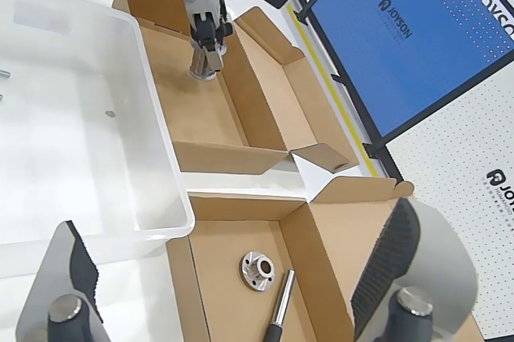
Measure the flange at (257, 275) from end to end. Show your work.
Real span ≈ 5.1 cm
Endpoints: (257, 252), (257, 291)
Apparent span = 291 - 252 = 39 px
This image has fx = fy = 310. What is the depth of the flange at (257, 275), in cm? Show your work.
Distance from the camera = focal length · real span / apparent span = 310 · 5.1 / 39 = 40.5 cm
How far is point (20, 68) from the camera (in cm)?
37.5
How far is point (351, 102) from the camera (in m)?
2.468
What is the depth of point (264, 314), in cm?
39.7
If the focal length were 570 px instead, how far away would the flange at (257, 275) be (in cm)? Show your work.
Distance from the camera = focal length · real span / apparent span = 570 · 5.1 / 39 = 74.5 cm
